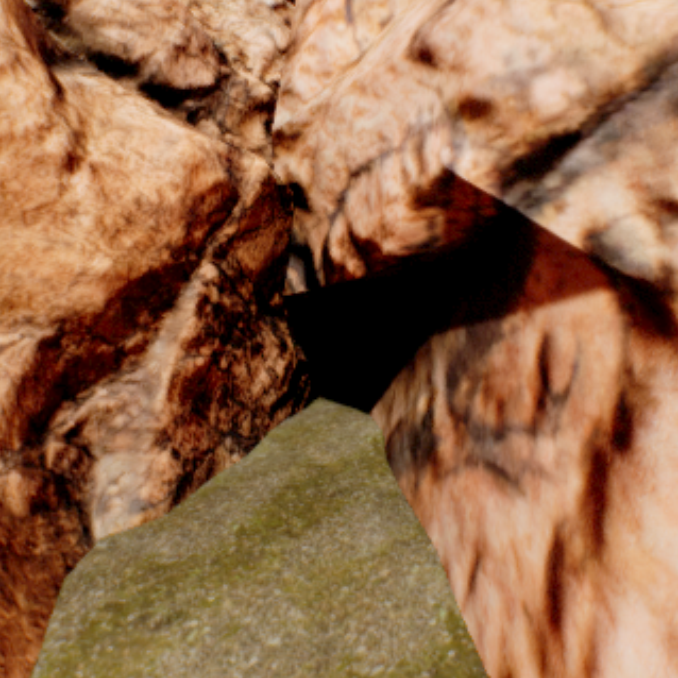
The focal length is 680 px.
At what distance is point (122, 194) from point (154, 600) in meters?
4.85

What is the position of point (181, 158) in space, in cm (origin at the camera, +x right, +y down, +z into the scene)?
(-204, -237, 851)

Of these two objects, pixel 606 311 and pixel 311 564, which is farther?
pixel 311 564

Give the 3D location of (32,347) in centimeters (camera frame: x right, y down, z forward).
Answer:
(-383, 6, 849)

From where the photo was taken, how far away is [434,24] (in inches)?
297

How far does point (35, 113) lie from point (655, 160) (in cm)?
635

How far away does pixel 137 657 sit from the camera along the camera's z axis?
7.80 m

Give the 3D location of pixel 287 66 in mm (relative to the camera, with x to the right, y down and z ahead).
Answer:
(-847, -4515, 10680)

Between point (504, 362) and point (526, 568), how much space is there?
6.91 feet

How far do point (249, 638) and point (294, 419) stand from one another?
5379 mm

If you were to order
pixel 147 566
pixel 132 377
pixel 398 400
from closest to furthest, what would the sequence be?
1. pixel 147 566
2. pixel 132 377
3. pixel 398 400

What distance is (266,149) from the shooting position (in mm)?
11121

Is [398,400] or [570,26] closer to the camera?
[570,26]

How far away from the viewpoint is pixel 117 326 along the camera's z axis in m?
9.03

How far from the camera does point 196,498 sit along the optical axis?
10560 millimetres

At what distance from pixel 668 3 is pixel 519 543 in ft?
16.9

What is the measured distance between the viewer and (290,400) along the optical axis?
508 inches

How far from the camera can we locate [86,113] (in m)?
7.84

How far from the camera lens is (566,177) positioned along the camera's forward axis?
617 cm

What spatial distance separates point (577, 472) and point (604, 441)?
0.46 metres

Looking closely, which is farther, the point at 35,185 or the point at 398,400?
the point at 398,400

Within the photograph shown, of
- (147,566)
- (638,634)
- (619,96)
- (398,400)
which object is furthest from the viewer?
(398,400)

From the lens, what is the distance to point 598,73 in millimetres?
6046
